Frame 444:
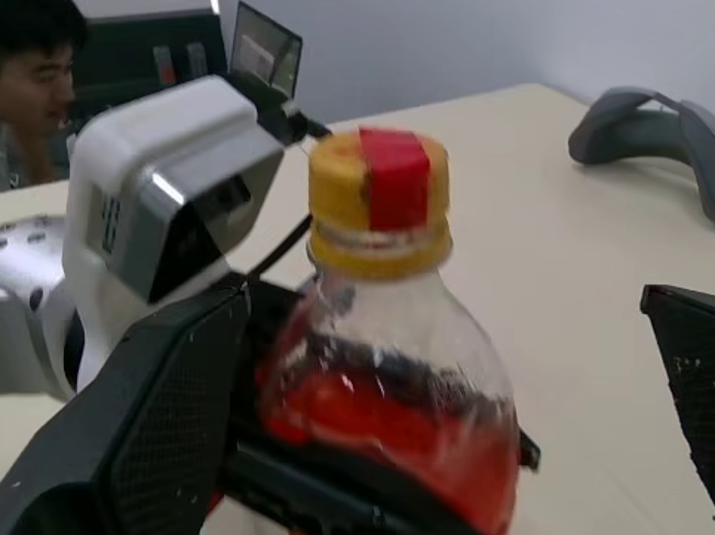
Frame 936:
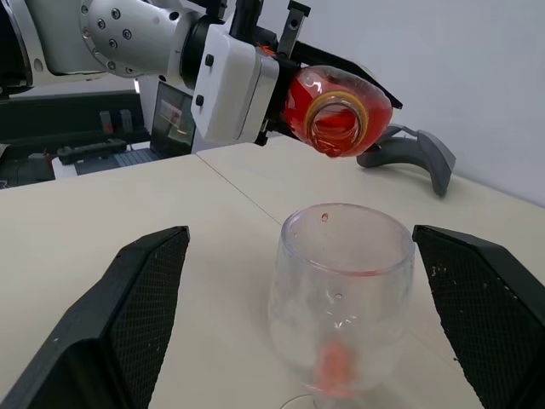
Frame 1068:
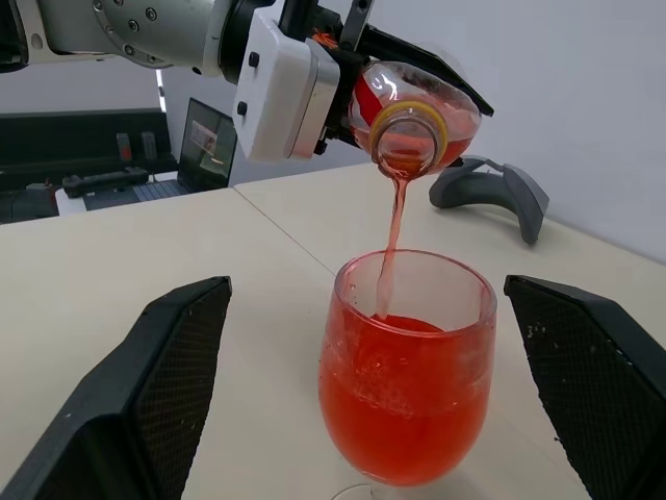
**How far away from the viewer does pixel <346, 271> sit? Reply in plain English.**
The depth of pixel <346, 271> is 172 millimeters.

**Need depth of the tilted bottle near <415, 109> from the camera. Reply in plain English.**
The depth at the tilted bottle near <415, 109> is 160 millimeters.

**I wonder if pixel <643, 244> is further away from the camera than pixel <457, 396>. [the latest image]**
Yes

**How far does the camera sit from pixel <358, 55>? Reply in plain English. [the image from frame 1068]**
Along the camera's viewing axis, pixel <358, 55> is 184 millimeters out.

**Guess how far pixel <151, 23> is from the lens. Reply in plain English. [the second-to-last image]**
The distance from the camera to pixel <151, 23> is 198 millimeters.

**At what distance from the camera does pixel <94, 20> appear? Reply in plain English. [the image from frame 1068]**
The distance from the camera to pixel <94, 20> is 216 millimeters.

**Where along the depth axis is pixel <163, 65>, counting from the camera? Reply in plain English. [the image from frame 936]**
Measured from the camera, pixel <163, 65> is 207 millimeters away.

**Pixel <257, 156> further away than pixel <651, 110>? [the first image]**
No

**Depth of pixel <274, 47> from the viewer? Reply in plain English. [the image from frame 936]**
The depth at pixel <274, 47> is 208 millimeters.

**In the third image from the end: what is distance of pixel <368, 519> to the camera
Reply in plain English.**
Pixel <368, 519> is at a depth of 125 millimeters.

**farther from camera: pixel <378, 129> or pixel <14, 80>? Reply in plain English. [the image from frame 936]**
Checking pixel <378, 129> against pixel <14, 80>, the farther from the camera turns out to be pixel <14, 80>.

